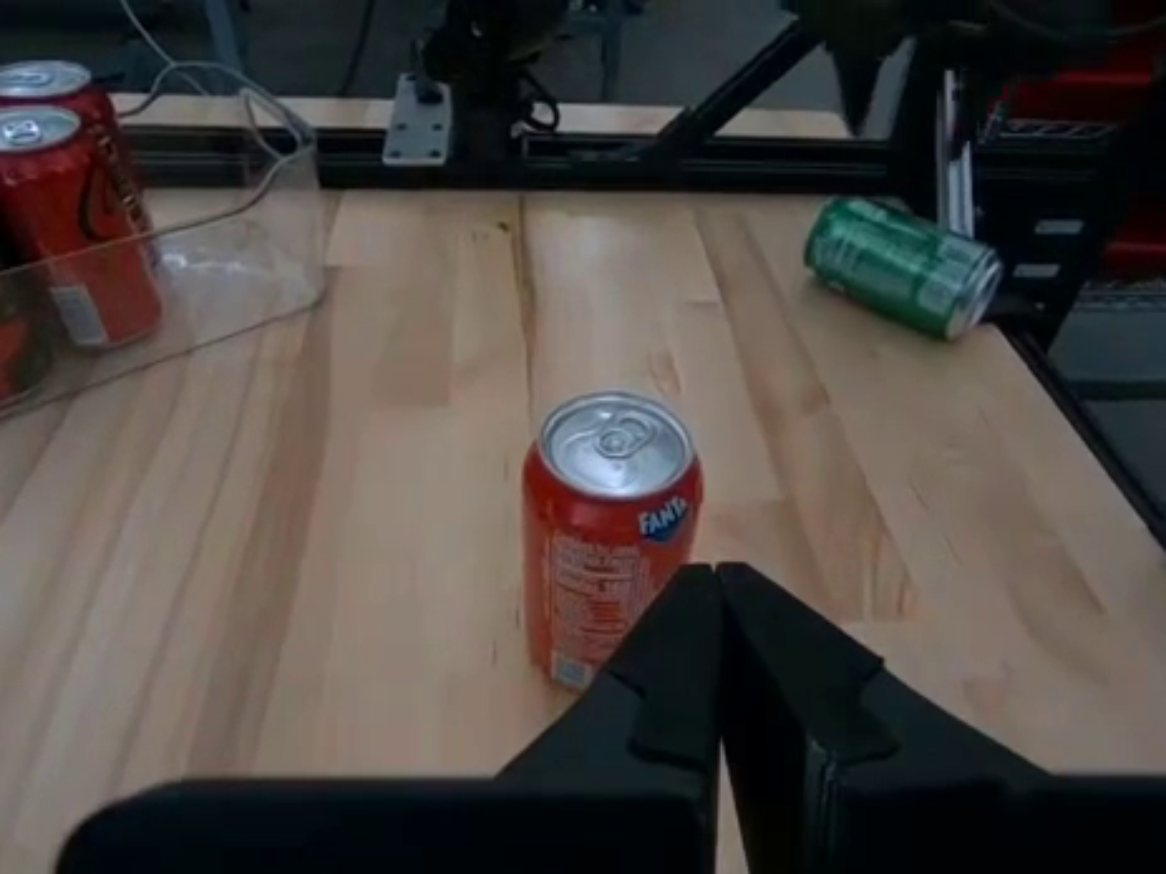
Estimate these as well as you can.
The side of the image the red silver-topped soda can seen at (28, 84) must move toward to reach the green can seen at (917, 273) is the right.
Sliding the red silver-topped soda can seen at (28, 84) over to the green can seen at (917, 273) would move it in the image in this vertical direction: down.
